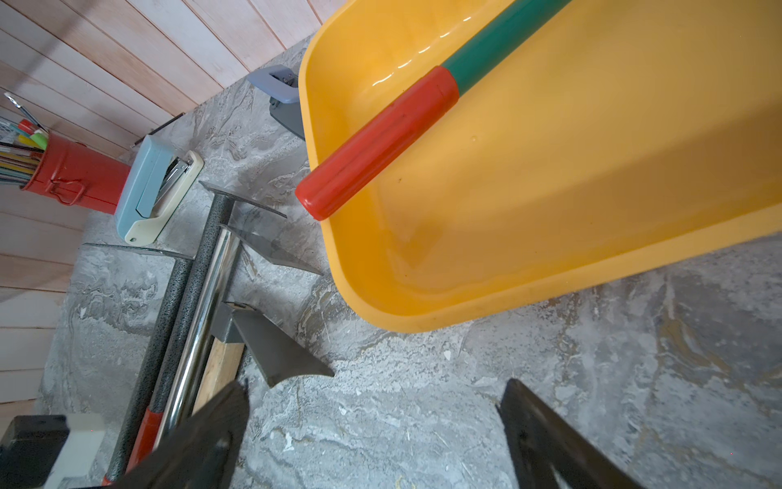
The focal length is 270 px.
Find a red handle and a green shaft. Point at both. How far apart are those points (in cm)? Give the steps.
Red handle: pixel (397, 126), depth ≈ 15.7 cm
Green shaft: pixel (511, 27), depth ≈ 16.4 cm
Offset across the image ≈ 9.1 cm
Depth offset = 16.4 − 15.7 = 0.7 cm
Distance = √(offset across the image² + depth offset²) = √(9.1² + 0.7²) = 9.1 cm
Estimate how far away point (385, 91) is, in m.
0.273
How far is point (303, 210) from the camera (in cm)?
29.4
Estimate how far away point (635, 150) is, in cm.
17.0
